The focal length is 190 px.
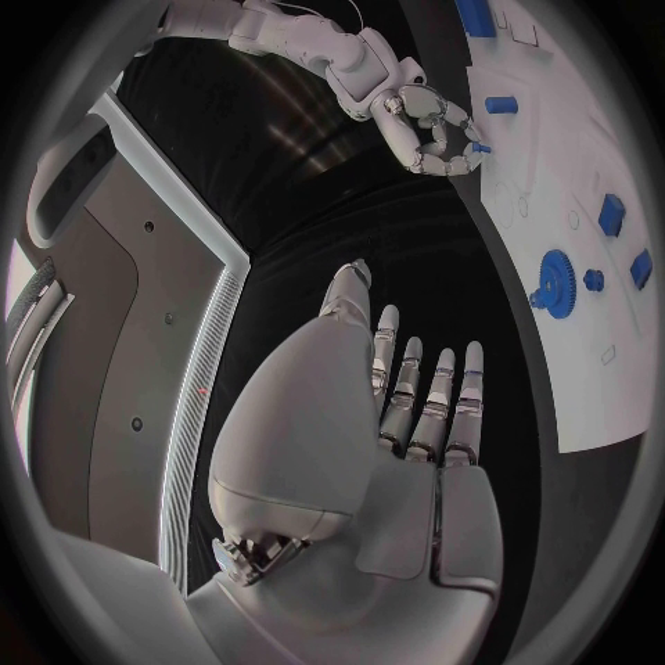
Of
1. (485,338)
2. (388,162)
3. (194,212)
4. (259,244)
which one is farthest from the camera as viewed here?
(259,244)

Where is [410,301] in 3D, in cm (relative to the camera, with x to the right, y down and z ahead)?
(31.7, -11.2, 73.4)

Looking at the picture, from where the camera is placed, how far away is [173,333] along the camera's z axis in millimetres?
1062

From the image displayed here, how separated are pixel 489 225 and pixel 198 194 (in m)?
1.870

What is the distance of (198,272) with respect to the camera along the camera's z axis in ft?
4.132

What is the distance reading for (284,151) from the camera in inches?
37.96

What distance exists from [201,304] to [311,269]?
0.922m

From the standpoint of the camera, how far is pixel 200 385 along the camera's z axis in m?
1.169

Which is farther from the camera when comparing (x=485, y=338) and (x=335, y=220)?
(x=335, y=220)

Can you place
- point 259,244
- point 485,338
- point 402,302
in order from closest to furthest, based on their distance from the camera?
1. point 485,338
2. point 402,302
3. point 259,244

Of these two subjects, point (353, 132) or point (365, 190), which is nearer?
point (353, 132)

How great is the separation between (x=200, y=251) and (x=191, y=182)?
0.490 m

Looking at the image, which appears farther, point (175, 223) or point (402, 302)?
point (175, 223)

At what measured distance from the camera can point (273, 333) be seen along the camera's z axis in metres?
1.140

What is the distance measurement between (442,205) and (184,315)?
176.6 centimetres

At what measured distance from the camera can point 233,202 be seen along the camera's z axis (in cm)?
128.2

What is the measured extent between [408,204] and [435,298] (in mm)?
544

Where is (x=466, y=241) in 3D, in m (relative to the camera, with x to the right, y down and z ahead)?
(0.590, -0.334, 0.682)

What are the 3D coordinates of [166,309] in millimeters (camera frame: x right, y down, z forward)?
(-1173, -145, 1023)

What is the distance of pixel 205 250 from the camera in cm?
130.8

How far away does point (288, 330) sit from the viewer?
1070 mm

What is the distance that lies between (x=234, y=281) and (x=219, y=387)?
0.794 metres

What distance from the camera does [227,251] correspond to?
1493 millimetres
